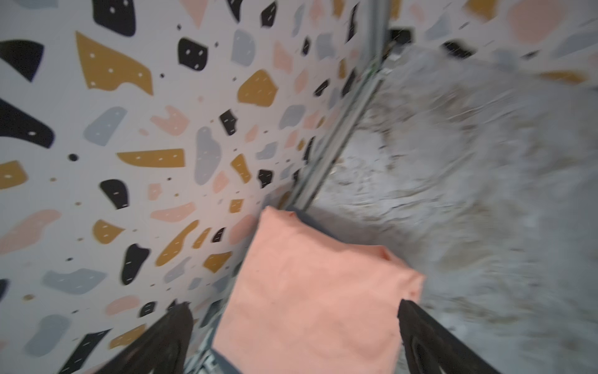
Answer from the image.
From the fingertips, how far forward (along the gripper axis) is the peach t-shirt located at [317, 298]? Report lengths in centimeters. about 12.4 centimeters
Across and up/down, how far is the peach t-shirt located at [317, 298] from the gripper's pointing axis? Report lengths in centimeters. 3.0 centimeters to the right, 14.2 centimeters down
